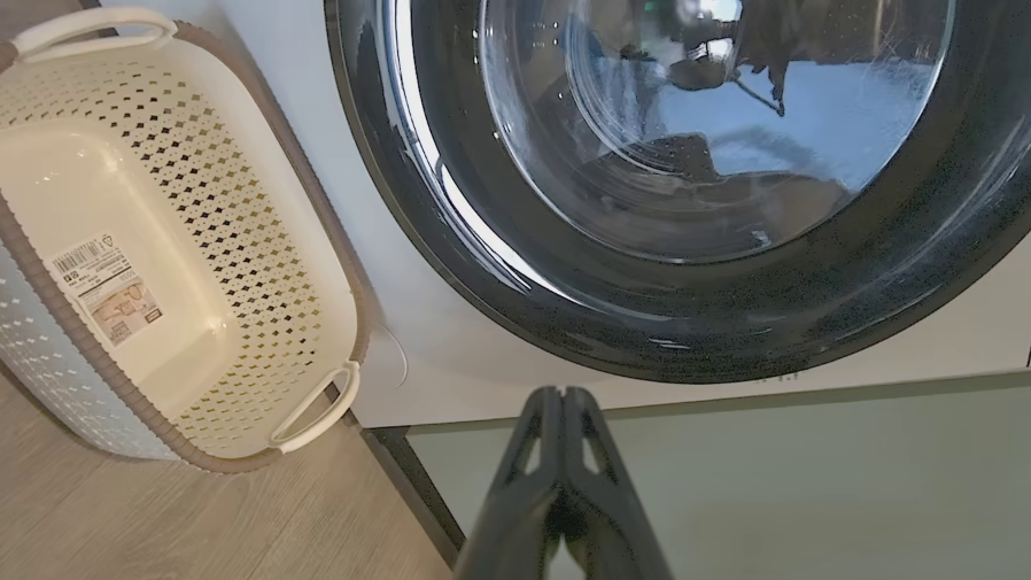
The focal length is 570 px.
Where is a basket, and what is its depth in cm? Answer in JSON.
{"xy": [124, 225], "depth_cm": 45.9}
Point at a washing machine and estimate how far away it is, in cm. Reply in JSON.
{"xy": [736, 156], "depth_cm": 40.4}
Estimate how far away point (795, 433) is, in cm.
51.4
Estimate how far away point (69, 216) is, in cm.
42.0
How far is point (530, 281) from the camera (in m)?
0.442
